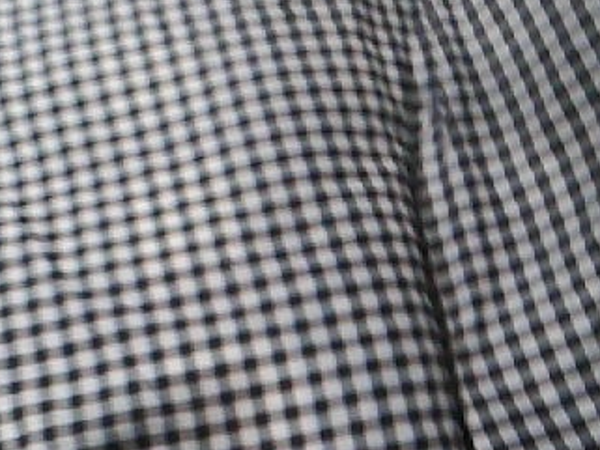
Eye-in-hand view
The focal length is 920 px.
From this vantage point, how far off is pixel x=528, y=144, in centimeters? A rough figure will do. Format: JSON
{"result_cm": 75}
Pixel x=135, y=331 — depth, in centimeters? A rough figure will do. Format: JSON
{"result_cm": 64}
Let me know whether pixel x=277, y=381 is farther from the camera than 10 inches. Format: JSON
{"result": true}
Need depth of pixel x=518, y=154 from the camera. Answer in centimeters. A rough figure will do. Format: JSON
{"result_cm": 75}
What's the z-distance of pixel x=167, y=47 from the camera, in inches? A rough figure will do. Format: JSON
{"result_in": 29}
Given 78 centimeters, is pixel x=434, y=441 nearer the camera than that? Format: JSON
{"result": true}
